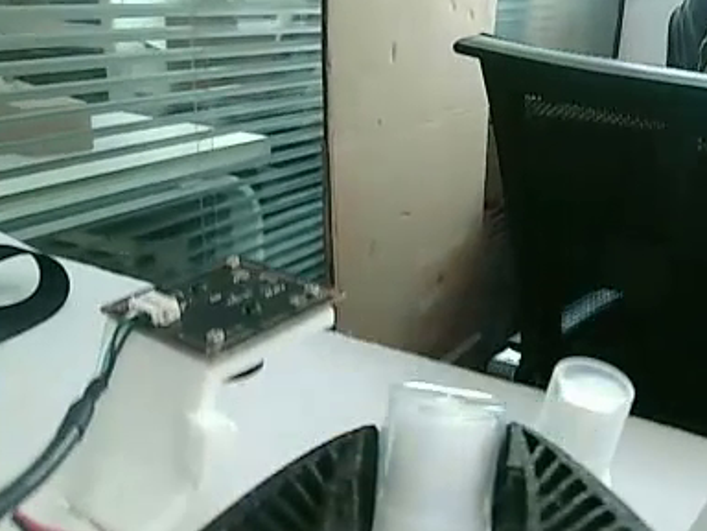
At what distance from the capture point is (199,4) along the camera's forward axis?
116.9cm

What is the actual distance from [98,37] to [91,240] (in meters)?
0.249

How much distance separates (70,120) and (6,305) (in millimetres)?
462

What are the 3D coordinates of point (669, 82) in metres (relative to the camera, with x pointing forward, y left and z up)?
(0.471, -0.181, 0.106)

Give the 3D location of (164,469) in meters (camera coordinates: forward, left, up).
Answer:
(0.168, 0.037, -0.040)

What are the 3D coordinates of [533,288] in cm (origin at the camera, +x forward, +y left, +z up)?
(67.1, -14.6, -1.9)

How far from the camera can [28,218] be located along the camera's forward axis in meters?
1.042

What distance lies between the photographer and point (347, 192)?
1209mm

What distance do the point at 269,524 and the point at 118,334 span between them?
0.074 m

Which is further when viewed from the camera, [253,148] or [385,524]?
[253,148]

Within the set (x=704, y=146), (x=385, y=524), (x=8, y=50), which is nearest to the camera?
(x=385, y=524)

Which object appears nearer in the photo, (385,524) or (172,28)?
(385,524)

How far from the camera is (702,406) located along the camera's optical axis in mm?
580

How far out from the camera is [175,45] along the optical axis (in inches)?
45.38

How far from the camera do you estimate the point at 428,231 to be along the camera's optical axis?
137.9cm

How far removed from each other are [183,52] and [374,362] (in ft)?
2.478

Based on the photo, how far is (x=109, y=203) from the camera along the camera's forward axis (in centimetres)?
111.6

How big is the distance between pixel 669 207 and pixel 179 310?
43.8cm

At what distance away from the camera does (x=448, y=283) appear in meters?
1.465

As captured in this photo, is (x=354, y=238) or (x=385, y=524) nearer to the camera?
(x=385, y=524)

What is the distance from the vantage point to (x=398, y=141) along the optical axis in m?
1.264

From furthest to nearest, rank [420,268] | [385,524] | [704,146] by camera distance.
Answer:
1. [420,268]
2. [704,146]
3. [385,524]

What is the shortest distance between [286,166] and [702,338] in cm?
87.2
